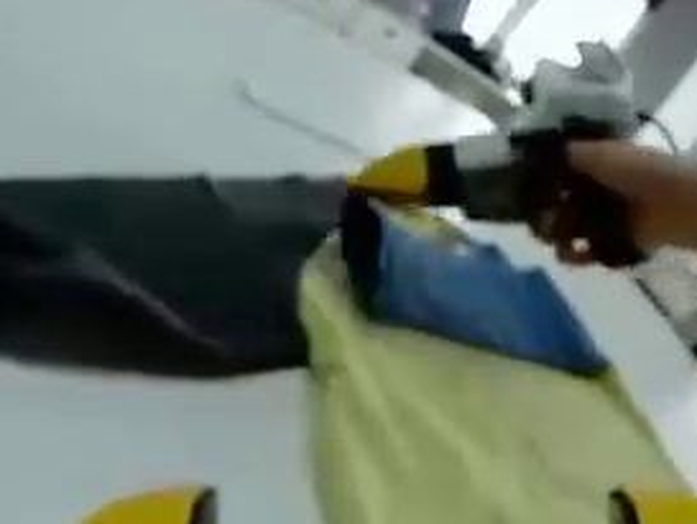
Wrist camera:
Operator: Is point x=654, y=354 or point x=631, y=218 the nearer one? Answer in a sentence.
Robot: From the camera's viewpoint, the closer of point x=654, y=354 and point x=631, y=218 is point x=631, y=218.
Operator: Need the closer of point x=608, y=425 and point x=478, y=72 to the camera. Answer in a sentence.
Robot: Comparing point x=608, y=425 with point x=478, y=72, the nearer to the camera is point x=608, y=425.
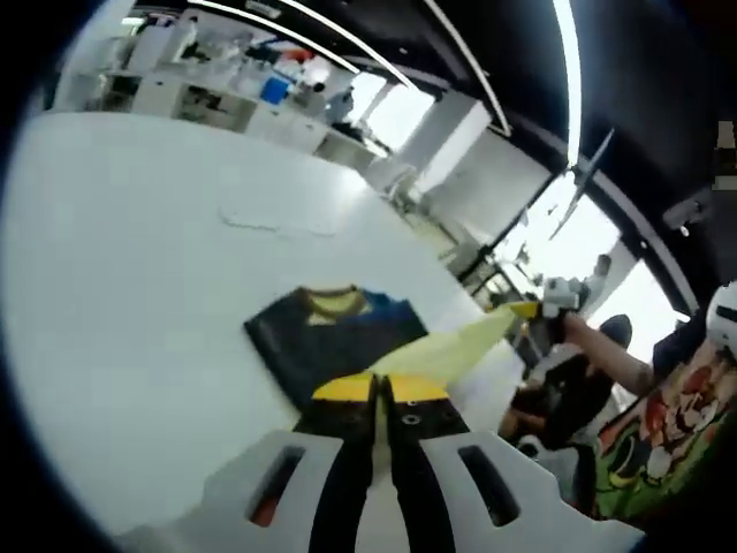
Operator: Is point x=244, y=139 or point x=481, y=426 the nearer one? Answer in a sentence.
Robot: From the camera's viewpoint, the closer of point x=244, y=139 and point x=481, y=426 is point x=481, y=426.
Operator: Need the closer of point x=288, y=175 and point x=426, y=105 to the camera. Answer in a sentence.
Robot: Comparing point x=288, y=175 with point x=426, y=105, the nearer to the camera is point x=288, y=175.
